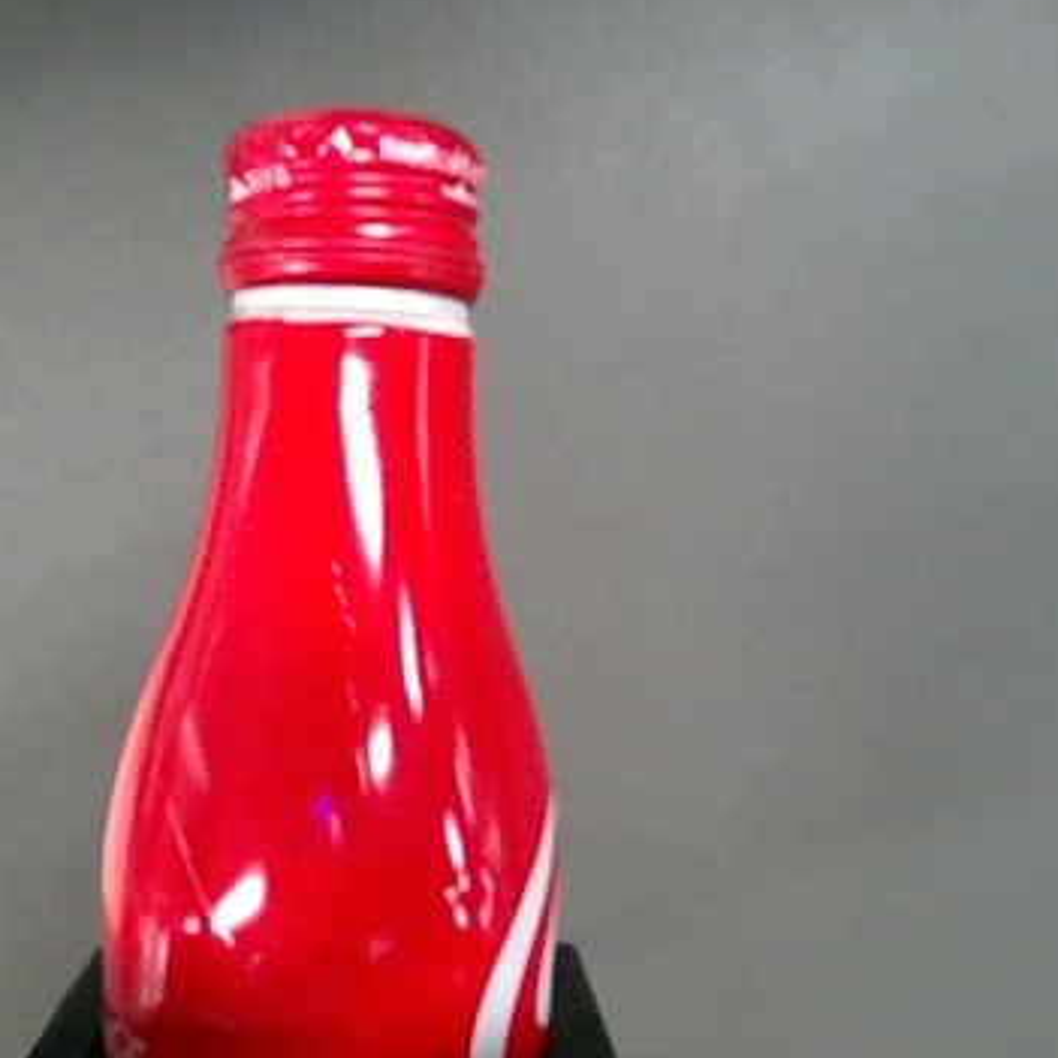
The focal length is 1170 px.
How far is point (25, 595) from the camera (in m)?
0.39
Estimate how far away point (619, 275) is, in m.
0.37
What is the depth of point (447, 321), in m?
0.12
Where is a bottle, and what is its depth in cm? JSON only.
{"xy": [330, 830], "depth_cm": 11.3}
